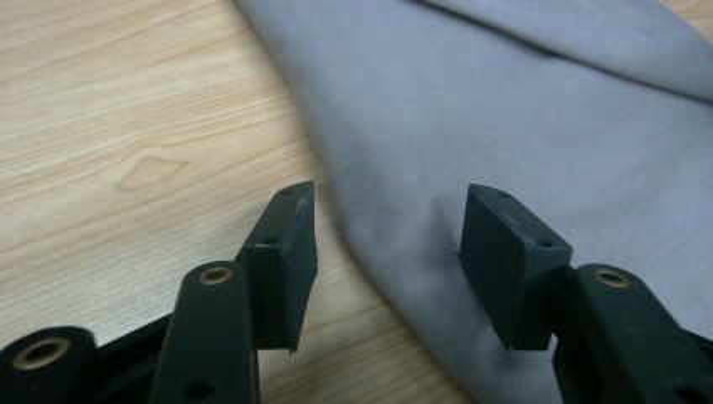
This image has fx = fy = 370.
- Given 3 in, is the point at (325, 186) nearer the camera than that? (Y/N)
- N
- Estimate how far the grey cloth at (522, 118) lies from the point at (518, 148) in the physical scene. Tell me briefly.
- My estimate is 0.7 in.
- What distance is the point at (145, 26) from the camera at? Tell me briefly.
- Somewhere near 5.9 in.
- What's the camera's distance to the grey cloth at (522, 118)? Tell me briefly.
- Approximately 5.2 in.
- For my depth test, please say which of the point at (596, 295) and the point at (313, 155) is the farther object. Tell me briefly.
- I'd go with the point at (313, 155).
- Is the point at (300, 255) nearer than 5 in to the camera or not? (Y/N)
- Y
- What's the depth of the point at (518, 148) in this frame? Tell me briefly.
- It's 4.8 in away.
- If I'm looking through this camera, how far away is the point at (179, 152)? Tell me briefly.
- About 4.8 in from the camera.
